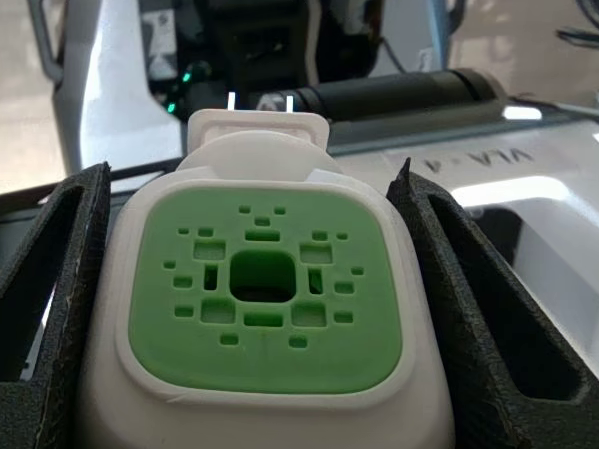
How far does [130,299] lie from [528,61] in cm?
145.6

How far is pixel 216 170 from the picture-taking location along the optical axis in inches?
3.95

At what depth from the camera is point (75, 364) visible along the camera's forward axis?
77 mm

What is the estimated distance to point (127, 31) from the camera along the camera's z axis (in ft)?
2.664

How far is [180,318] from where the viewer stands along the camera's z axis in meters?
0.076

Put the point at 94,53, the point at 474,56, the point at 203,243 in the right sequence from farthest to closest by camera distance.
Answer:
the point at 474,56
the point at 94,53
the point at 203,243

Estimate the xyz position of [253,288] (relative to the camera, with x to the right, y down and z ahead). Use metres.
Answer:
(-0.006, 0.008, 0.087)

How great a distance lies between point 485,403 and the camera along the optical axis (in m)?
0.075

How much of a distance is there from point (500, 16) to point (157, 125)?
2.445 ft

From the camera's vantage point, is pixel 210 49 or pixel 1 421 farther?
pixel 210 49

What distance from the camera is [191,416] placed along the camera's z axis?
0.070m

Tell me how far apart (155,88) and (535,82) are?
0.887m

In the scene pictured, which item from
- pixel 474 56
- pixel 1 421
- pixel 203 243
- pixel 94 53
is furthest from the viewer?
pixel 474 56

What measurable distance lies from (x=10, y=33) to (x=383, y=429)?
110.2 cm

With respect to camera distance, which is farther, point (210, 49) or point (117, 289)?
point (210, 49)

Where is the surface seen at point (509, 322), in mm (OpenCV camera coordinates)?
(26, 12, 89)

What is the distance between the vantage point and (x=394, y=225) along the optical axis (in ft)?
0.301

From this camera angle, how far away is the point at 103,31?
796 millimetres

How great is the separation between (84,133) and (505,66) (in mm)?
895

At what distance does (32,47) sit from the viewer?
1.030m

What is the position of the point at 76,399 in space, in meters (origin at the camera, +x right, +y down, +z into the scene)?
(-0.026, 0.020, 0.074)
